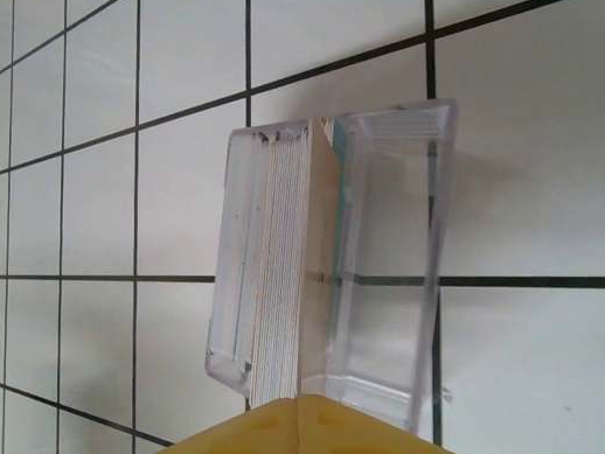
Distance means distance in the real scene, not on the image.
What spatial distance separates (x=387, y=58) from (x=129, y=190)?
0.631ft

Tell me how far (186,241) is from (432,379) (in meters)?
0.16

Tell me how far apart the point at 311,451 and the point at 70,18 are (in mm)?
411

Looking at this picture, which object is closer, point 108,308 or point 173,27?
point 173,27

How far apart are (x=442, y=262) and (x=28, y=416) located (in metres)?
0.38

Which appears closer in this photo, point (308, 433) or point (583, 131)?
point (308, 433)

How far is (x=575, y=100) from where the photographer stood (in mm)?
161

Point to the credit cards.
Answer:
(285, 259)

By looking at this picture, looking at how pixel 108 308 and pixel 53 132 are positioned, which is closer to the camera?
pixel 108 308

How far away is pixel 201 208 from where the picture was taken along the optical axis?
10.48 inches

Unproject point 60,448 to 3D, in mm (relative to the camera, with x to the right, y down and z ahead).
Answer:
(-188, 172, 341)

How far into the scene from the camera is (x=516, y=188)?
0.17 m

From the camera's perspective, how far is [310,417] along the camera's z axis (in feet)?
0.26

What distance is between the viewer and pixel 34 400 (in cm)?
36.9

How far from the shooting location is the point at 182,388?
0.27 m

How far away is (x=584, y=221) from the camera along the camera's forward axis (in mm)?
157

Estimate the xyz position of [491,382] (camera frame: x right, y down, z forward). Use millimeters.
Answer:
(70, 57, 169)

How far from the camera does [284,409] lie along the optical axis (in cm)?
8.2
